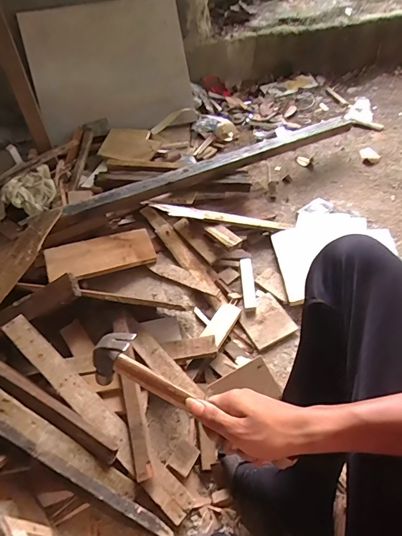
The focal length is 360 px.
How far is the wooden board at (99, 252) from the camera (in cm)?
100.9
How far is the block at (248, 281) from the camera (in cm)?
99.6
